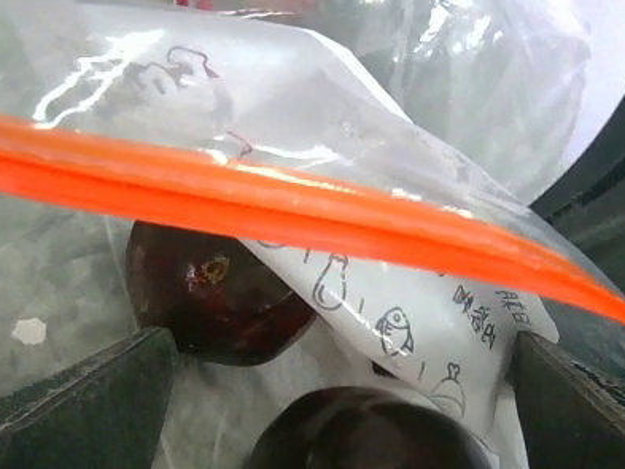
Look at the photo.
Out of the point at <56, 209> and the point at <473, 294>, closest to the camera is the point at <473, 294>.
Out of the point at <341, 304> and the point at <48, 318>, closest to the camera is the point at <341, 304>.
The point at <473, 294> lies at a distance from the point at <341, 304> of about 3.0cm.
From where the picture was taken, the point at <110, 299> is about 16.7cm away.
